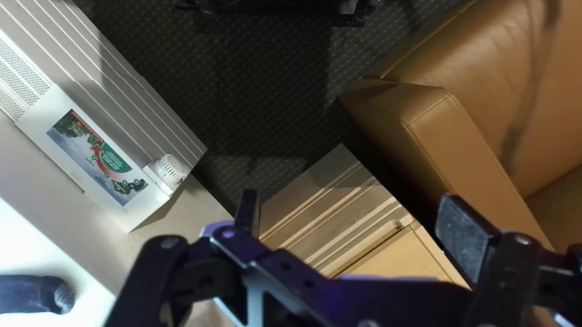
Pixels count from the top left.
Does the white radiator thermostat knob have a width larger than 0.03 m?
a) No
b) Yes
b) Yes
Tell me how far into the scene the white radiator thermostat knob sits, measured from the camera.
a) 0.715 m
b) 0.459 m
a) 0.715 m
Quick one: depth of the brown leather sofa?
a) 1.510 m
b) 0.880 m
b) 0.880 m
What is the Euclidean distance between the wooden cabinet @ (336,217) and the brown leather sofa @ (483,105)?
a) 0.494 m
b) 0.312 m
a) 0.494 m
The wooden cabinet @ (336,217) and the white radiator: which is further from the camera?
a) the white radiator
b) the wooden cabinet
b) the wooden cabinet
